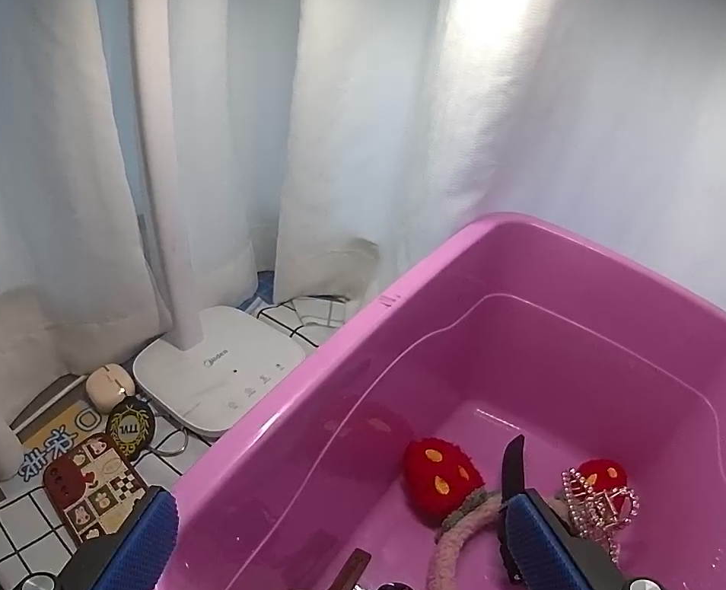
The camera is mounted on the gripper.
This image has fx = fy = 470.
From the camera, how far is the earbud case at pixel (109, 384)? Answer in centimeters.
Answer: 39.3cm
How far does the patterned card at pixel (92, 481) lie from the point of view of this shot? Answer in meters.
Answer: 0.318m
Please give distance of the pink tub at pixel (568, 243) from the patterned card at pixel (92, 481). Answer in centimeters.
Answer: 42.5cm
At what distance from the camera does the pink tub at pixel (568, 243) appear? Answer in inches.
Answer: 12.8in
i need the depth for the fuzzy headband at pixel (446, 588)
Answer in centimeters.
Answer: 26.3cm
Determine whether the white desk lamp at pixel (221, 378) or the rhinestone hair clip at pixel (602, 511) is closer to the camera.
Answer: the rhinestone hair clip
